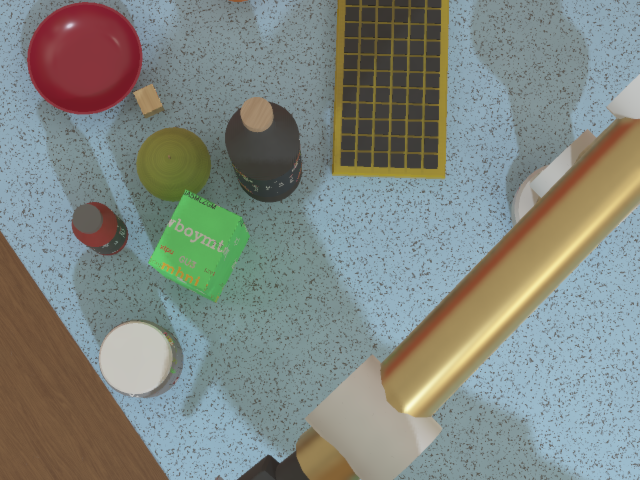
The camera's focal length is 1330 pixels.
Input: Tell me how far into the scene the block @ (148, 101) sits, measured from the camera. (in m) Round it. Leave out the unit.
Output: 1.5
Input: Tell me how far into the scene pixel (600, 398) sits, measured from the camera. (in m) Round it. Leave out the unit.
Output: 1.5
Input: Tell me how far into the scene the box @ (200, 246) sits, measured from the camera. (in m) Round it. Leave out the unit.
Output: 1.4
